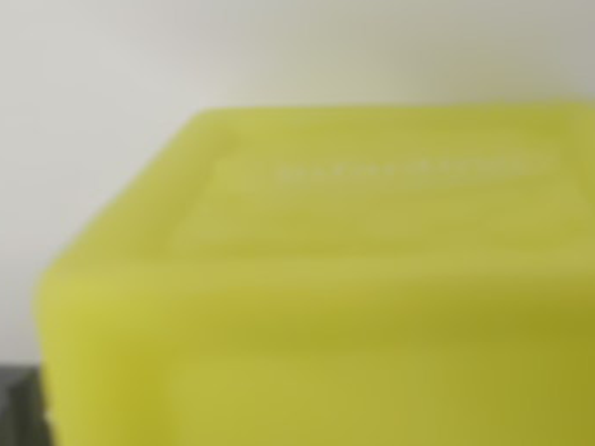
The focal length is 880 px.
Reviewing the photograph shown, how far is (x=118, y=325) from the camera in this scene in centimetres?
7.3

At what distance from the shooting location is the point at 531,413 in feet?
0.238

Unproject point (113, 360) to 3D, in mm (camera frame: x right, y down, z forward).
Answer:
(-15, 11, 74)

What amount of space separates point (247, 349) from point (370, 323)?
10 mm

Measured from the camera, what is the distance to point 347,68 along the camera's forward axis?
0.114 meters

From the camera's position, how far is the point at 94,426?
7.6cm

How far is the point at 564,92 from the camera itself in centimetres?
11.2

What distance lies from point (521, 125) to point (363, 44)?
0.076 feet

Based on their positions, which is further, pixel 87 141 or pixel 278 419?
pixel 87 141

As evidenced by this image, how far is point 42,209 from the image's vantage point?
0.126 metres

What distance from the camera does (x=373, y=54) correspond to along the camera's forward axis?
0.113 metres

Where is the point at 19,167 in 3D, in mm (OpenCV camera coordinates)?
(-37, -8, 124)

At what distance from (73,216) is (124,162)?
11mm

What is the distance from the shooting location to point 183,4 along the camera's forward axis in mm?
114

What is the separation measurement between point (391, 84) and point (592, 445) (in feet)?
0.187

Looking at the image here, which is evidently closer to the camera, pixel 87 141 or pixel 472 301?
pixel 472 301

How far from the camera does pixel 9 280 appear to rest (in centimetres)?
13.0

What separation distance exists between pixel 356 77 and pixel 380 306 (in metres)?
0.051

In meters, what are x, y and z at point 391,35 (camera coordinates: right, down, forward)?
(0.012, -0.024, 0.112)
